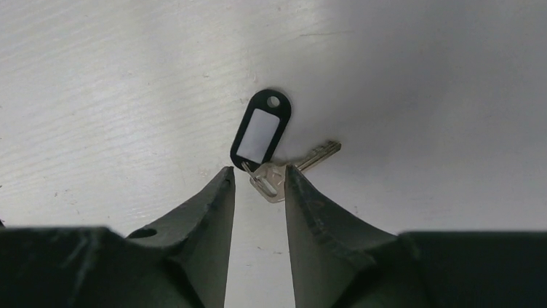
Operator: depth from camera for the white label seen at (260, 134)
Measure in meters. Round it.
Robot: 0.17
